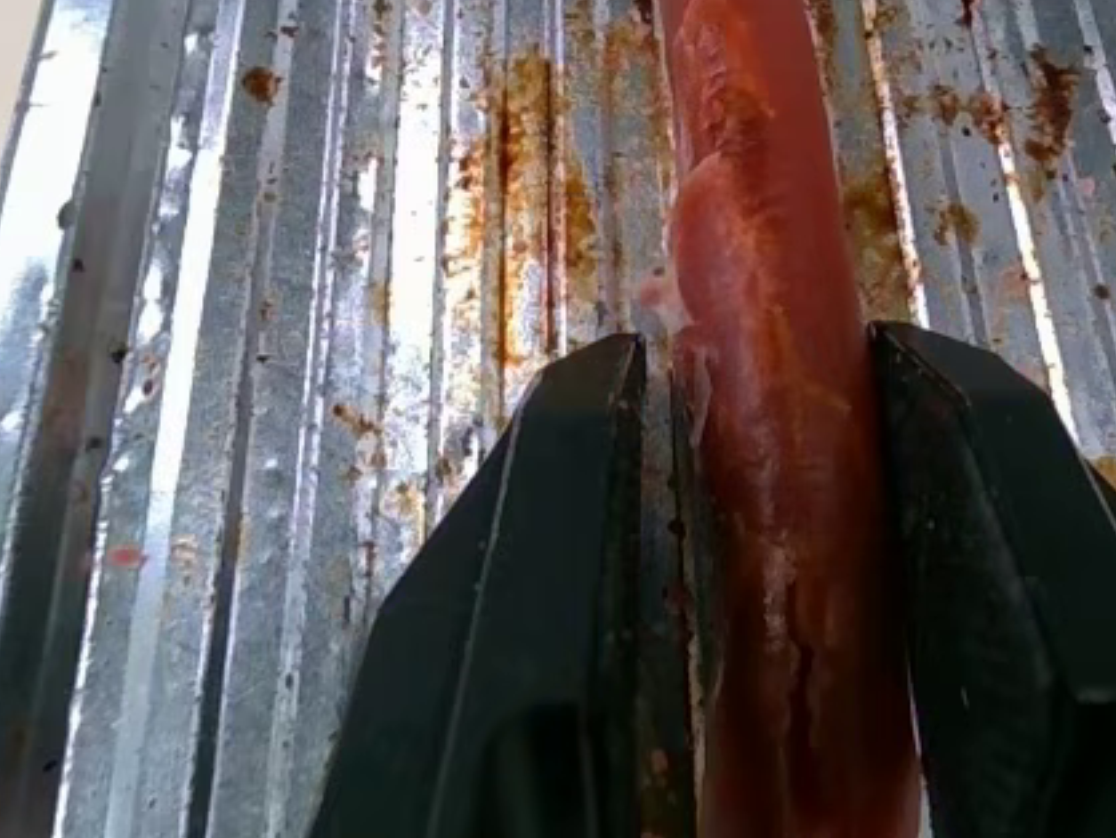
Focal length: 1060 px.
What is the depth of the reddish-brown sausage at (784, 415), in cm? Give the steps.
Real size ≈ 1.5 cm
Edge pixels: (692, 421), (876, 411)
Apparent size = √((876 − 692)² + (421 − 411)²) = 184 px
Distance from the camera = focal length × real size / apparent size = 1060 × 1.5 / 184 = 8.6 cm
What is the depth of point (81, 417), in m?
0.104
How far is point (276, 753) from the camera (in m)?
0.097
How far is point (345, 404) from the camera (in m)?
0.110
